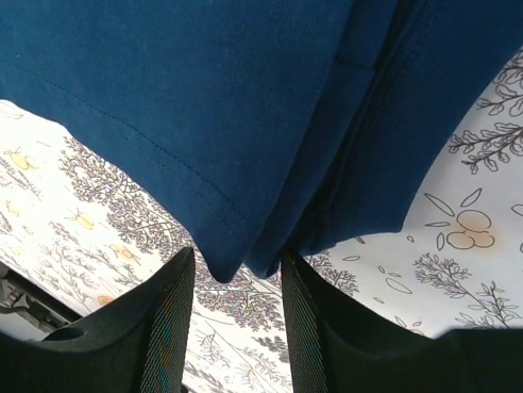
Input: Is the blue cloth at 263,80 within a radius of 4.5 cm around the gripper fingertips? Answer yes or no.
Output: no
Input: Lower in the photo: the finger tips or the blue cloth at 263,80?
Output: the finger tips
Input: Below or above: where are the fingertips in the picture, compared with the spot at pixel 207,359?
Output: above
